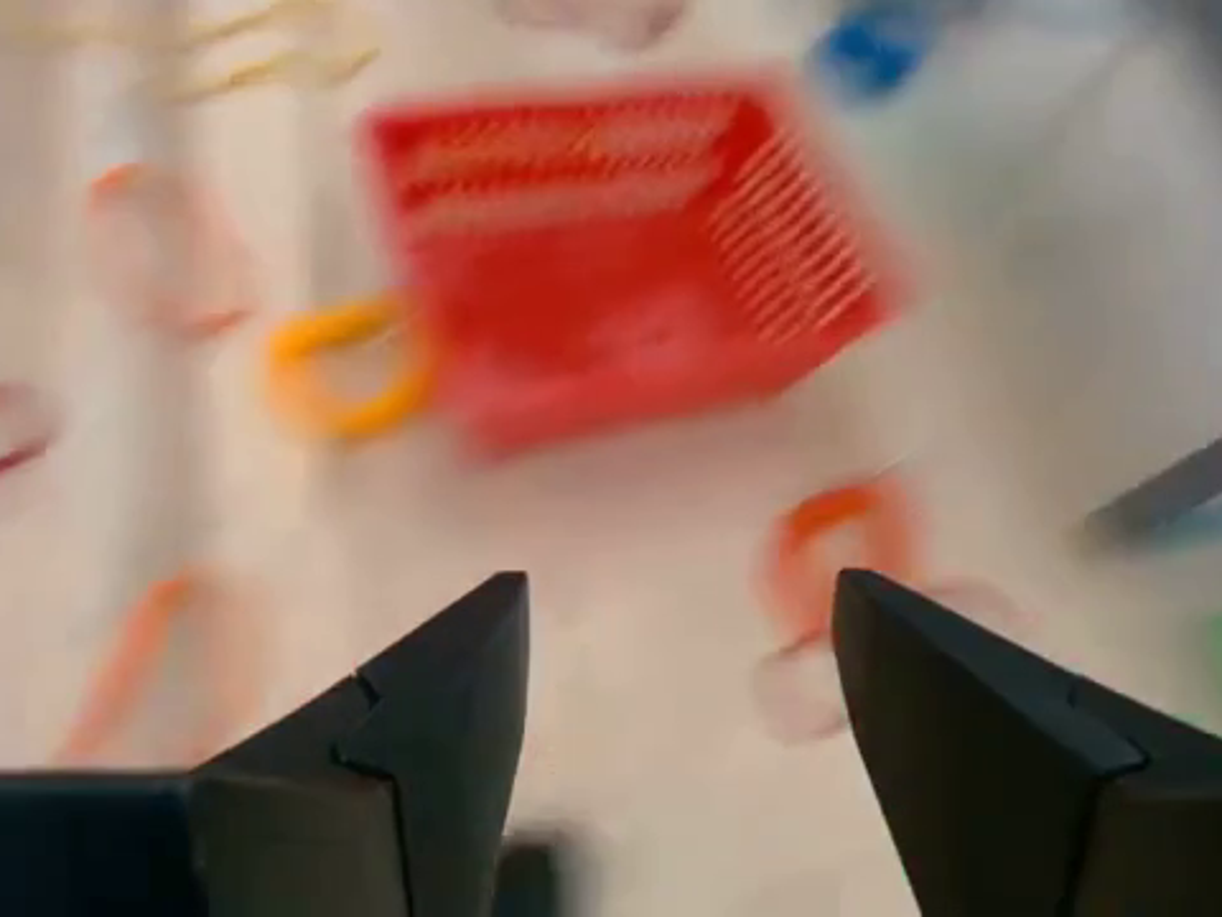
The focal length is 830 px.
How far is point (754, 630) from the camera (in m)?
0.271
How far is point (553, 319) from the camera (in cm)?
30.5
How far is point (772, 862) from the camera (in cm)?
24.1
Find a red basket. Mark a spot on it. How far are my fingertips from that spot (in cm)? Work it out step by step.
Where the fingertips would meet: pixel (679, 601), depth ≈ 10.9 cm
Red basket: pixel (642, 276), depth ≈ 32.2 cm
Forward = object depth - fingertip depth = 32.2 - 10.9 = 21.3 cm
Right of the fingertips ≈ 0.6 cm
Down from the fingertips ≈ -9.1 cm
Distance = √(forward² + right² + down²) = √(21.3² + 0.6² + (-9.1)²) = 23.2 cm
